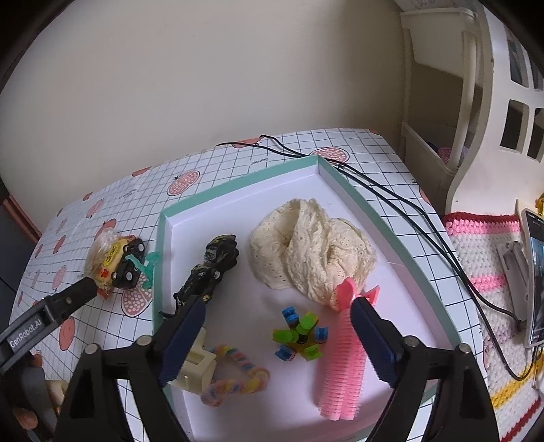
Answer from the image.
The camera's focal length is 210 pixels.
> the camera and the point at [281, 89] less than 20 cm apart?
No.
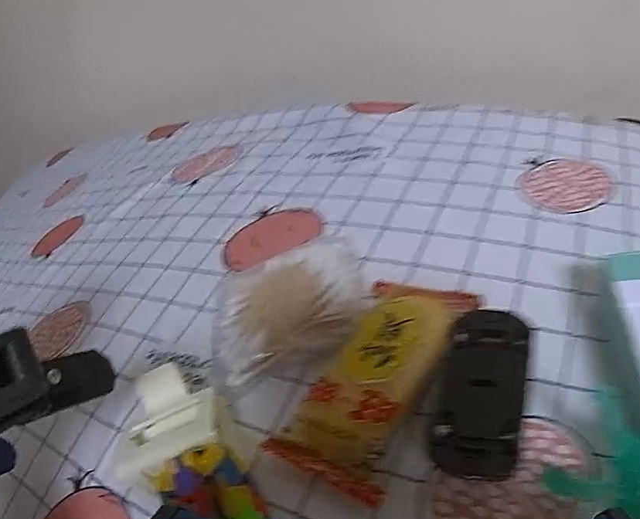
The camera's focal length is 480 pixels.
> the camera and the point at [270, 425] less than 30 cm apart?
Yes.
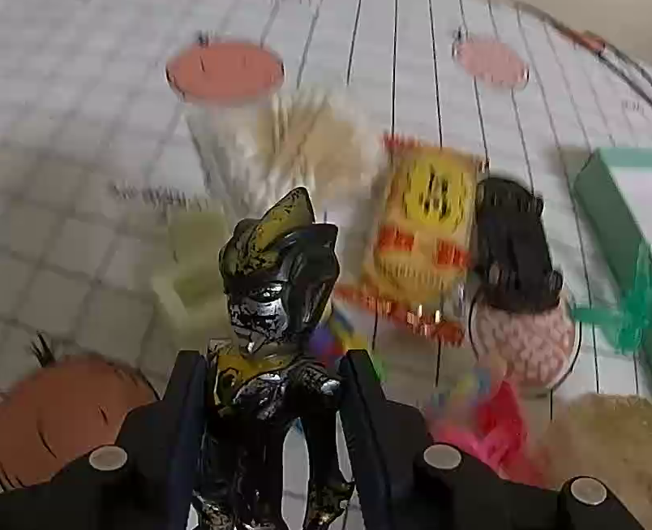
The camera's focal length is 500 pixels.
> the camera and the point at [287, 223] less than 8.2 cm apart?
No.
